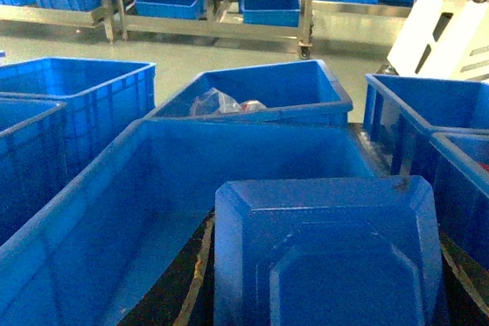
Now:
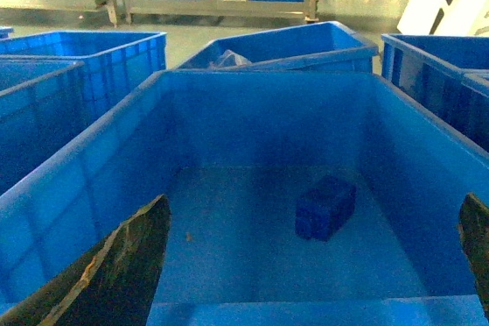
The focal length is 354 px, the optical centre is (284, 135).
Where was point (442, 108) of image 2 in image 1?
[414, 160]
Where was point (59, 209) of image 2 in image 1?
[15, 290]
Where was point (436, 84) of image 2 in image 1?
[411, 135]
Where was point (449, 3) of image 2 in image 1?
[436, 39]
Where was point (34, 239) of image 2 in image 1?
out of view
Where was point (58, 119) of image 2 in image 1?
[36, 162]
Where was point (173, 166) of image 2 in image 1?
[148, 212]
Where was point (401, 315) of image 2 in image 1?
out of view
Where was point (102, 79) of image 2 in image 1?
[86, 116]
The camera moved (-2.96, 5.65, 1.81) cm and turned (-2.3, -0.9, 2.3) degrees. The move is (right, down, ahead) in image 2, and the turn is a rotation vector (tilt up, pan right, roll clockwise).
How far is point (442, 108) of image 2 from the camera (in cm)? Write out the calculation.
Same point in image 1: (414, 160)
Lens distortion: small
With the camera's turn undone = (414, 160) rotated by (2.3, 0.9, -2.3) degrees = (421, 140)
Parallax in y = 140 - 108 = 32 px
Pixels from centre = 140 - 135 = 5 px
Depth = (focal length * move down - pixels from centre * move ahead) / parallax = (354 * 5.65 - 5 * 1.81) / 32 = (2000.1 - 9.05) / 32 = 1991.05 / 32 = 62.2 cm
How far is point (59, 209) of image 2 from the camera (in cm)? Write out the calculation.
Same point in image 1: (15, 290)
Lens distortion: small
With the camera's turn undone = (15, 290) rotated by (2.3, 0.9, -2.3) degrees = (34, 282)
Parallax in y = 282 - 209 = 73 px
Pixels from centre = 282 - 135 = 147 px
Depth = (focal length * move down - pixels from centre * move ahead) / parallax = (354 * 5.65 - 147 * 1.81) / 73 = (2000.1 - 266.07) / 73 = 1734.03 / 73 = 23.8 cm
